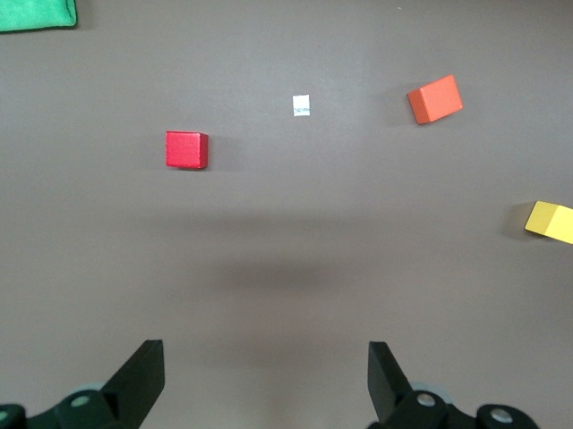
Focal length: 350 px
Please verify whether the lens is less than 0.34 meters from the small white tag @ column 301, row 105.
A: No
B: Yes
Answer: A: No
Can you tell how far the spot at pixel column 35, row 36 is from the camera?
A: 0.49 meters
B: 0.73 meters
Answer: A: 0.49 meters
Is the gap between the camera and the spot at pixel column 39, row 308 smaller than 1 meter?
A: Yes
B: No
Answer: A: Yes
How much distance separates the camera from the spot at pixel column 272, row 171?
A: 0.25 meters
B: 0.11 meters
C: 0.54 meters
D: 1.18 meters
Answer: C: 0.54 meters
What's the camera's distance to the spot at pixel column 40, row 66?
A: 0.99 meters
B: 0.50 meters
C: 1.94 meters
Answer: B: 0.50 meters
